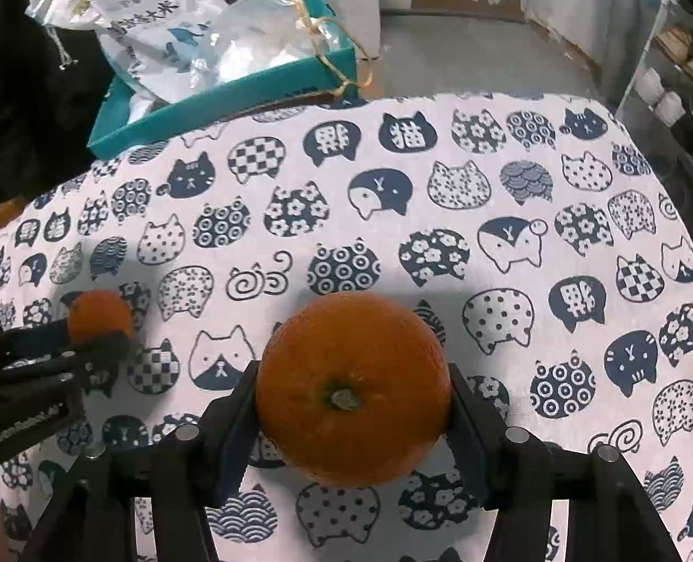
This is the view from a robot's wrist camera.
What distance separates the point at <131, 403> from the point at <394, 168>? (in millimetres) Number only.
224

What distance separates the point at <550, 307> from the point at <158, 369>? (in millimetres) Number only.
233

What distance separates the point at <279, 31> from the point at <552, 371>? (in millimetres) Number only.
427

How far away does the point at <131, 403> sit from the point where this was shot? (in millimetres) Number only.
165

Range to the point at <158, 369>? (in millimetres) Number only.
174

